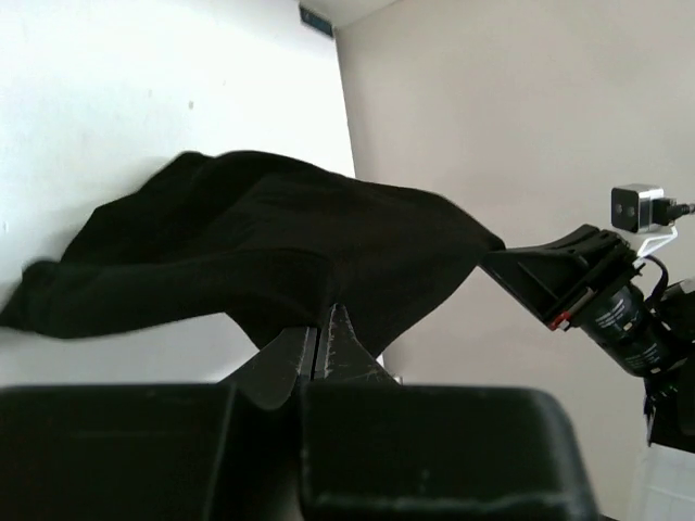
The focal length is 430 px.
what's the real distance the spot at pixel (x=628, y=346) to the spot at pixel (x=542, y=271) -> 112mm
Range to the spot at pixel (x=571, y=201)? -> 678mm
Does the spot at pixel (x=379, y=58) fall at a range of less than 350mm from the camera? -> no
